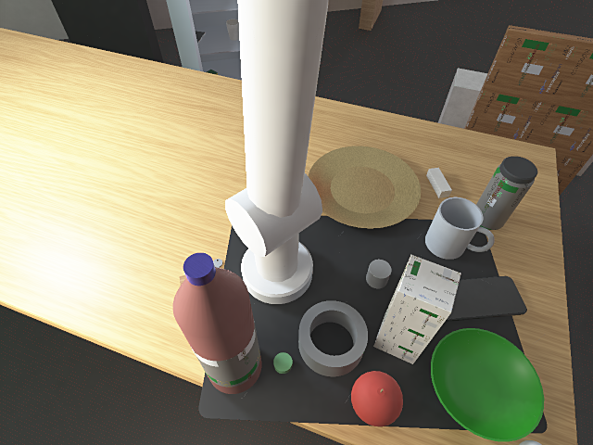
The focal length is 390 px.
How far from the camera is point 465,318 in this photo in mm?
679

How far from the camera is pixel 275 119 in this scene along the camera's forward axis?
1.290 feet

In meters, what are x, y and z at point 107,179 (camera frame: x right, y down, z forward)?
(-0.436, -0.100, 0.892)

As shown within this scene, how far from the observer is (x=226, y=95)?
110.1 cm

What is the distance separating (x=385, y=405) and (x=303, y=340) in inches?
5.95

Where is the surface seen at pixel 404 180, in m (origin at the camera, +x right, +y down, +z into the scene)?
(0.246, -0.096, 0.879)

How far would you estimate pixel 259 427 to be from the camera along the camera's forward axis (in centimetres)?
138.9

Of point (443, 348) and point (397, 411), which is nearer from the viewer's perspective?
point (397, 411)

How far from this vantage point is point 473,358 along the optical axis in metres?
0.639

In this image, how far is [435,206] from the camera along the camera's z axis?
0.849 m

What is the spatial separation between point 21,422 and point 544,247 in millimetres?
1748

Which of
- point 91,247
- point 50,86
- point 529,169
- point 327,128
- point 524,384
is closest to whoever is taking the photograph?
point 524,384

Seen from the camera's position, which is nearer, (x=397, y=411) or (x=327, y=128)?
(x=397, y=411)

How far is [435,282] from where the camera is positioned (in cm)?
50.7

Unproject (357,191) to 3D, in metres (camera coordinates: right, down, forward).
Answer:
(0.136, -0.070, 0.868)

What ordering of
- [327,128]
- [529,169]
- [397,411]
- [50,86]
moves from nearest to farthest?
[397,411], [529,169], [327,128], [50,86]

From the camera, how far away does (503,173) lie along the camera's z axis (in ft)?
2.322

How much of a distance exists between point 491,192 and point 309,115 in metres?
0.496

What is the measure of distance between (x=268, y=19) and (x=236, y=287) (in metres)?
0.272

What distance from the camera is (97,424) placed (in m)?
1.392

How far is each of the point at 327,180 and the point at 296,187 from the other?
0.392m

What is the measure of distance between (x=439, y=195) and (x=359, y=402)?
49.8cm

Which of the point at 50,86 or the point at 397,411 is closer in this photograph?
the point at 397,411
